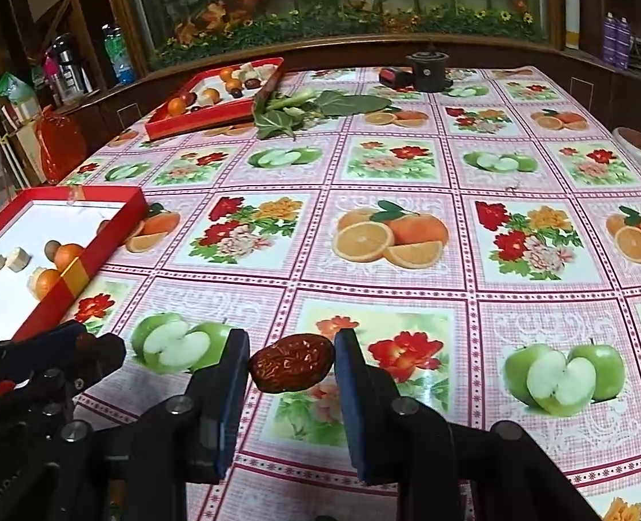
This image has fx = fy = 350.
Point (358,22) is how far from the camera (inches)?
~43.7 in
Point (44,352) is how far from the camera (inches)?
~5.0 in
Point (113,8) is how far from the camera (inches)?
~40.8 in
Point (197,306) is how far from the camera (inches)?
~9.2 in
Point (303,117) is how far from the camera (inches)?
~18.3 in
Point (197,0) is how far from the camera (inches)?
~42.8 in
